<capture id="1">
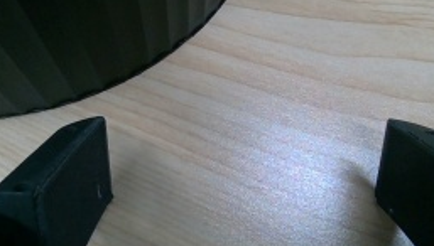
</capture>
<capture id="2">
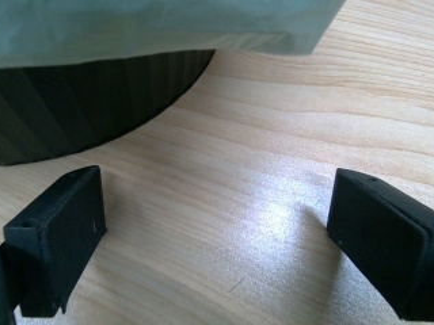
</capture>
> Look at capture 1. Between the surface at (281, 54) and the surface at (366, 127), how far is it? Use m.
0.04 metres
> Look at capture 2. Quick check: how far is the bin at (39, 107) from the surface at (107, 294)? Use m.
0.06 metres
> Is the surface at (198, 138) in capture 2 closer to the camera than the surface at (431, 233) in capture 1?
no
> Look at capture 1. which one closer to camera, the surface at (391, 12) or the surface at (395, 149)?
the surface at (395, 149)
